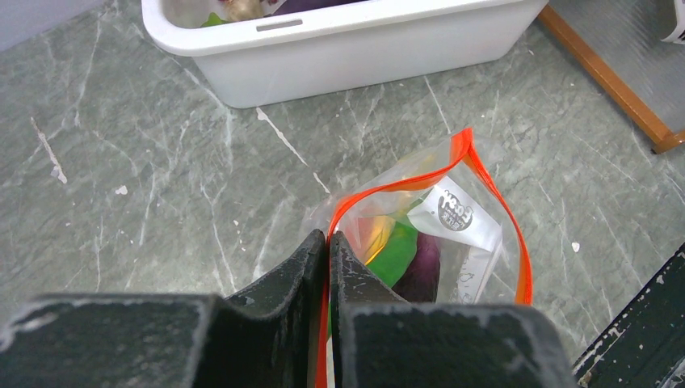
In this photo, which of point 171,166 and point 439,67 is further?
point 439,67

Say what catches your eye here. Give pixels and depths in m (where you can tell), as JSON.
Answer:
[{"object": "zipper", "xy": [485, 173]}, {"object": "bag", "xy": [477, 234], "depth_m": 0.222}, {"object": "tub", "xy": [347, 48], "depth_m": 0.339}]

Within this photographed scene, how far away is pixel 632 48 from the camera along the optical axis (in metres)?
0.462

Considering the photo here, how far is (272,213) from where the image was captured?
0.380m

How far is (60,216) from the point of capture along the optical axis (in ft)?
1.227

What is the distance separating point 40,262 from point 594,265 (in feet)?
1.914

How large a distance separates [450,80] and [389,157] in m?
0.138

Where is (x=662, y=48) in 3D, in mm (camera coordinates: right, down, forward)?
(430, -197, 463)

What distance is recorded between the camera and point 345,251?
0.115 m

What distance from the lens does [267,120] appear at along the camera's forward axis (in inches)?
16.51

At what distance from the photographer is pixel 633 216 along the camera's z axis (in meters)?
0.389

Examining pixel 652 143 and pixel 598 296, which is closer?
pixel 598 296

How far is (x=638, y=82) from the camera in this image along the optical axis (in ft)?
1.457

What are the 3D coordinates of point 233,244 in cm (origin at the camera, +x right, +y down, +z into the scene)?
(-11.5, 5.1, 36.8)

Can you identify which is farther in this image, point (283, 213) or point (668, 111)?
point (668, 111)

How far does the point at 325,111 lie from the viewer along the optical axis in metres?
0.425

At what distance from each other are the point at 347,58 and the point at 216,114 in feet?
0.574

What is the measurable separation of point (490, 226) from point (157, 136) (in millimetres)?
376
